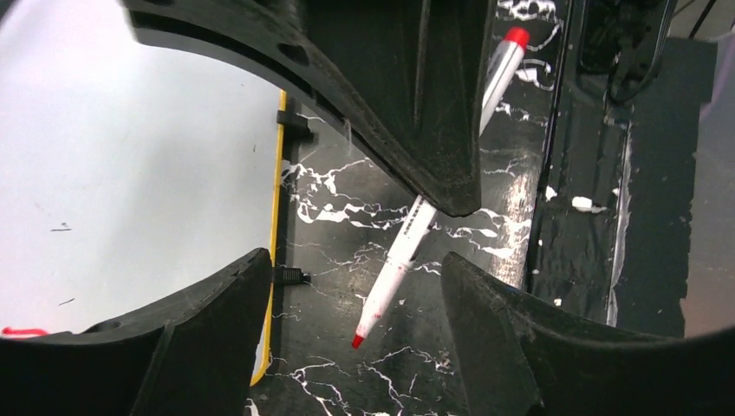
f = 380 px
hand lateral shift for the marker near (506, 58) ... 5.7 cm to the right
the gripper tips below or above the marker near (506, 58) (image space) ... below
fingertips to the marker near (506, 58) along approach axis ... 5.1 cm
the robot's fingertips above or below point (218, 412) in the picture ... above
